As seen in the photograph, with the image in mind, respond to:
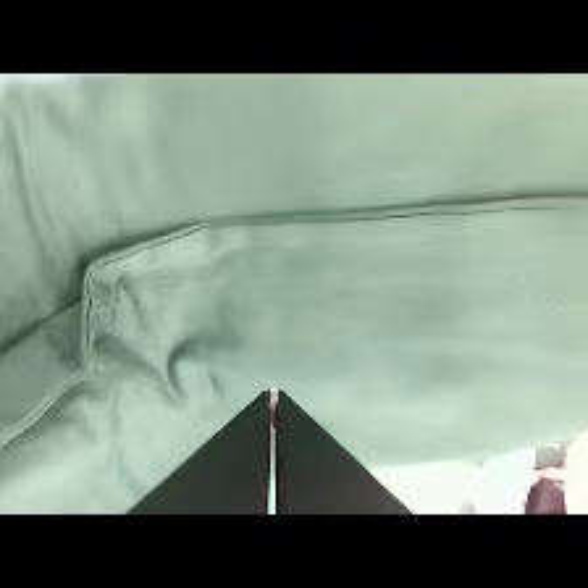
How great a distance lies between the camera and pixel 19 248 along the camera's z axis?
10.17 inches

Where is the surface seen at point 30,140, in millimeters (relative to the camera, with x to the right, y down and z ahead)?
(-99, -66, 255)

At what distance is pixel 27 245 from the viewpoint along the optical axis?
0.857ft

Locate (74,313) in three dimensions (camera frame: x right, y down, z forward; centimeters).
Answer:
(-8.9, 0.4, 28.1)

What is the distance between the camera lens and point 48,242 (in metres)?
0.268

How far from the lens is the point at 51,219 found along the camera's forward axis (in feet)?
0.875

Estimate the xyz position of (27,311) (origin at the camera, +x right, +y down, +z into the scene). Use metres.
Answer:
(-0.104, 0.003, 0.265)

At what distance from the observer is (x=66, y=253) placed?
0.902 ft

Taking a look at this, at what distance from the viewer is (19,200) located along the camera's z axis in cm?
25.6

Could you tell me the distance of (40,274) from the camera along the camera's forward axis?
267mm

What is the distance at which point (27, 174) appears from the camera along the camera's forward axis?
0.256m

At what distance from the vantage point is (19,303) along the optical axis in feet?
0.857
